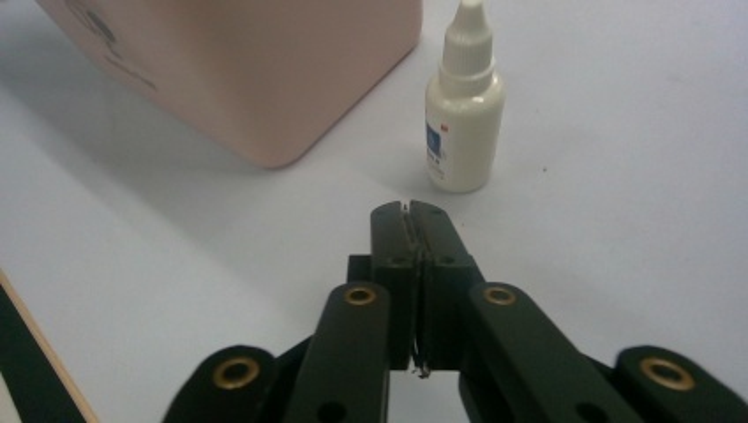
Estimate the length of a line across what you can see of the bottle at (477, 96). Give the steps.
Real size ~ 3.0 cm
Edges: (426, 96), (505, 96)
Size in the image = 505 - 426 = 79 px
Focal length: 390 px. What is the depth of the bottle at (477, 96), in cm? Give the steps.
Distance = focal length * real size / size in the image = 390 * 3.0 / 79 = 14.8 cm
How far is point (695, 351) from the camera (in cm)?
13.5
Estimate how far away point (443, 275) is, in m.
0.08
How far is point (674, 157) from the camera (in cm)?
17.9
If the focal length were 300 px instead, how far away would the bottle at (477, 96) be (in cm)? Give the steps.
Distance = focal length * real size / size in the image = 300 * 3.0 / 79 = 11.4 cm
